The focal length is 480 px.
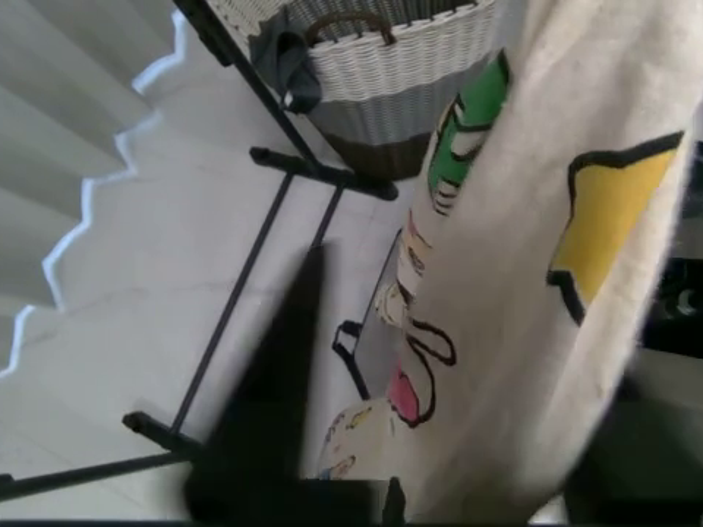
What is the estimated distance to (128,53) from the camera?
4.365 feet

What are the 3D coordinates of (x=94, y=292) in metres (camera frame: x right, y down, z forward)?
(-0.677, 0.077, 1.282)

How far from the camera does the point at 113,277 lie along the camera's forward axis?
1281mm

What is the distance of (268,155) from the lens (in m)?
1.215

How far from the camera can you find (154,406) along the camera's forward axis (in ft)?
3.756

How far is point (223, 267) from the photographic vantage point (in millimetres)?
1204

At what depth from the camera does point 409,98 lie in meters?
0.850

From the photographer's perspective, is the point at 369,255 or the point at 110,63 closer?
the point at 369,255

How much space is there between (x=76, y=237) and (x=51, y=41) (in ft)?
1.655

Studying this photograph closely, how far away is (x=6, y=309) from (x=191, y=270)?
1.556 feet

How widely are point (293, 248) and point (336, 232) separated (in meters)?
0.111

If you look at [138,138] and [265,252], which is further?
[138,138]

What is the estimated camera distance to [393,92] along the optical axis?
32.41 inches

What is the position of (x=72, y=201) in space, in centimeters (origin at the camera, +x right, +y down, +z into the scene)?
(-75.4, -16.8, 131.7)

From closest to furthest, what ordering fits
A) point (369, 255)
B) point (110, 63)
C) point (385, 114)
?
point (385, 114)
point (369, 255)
point (110, 63)

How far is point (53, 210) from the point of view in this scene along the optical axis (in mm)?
1261

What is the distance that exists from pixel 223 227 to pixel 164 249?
171 millimetres

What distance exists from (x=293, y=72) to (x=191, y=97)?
0.816 m

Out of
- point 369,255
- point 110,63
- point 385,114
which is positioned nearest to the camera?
point 385,114

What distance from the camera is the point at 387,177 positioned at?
1.132 m

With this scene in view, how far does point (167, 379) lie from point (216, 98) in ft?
2.568

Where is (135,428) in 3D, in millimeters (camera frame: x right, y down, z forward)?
(-490, 377, 1098)
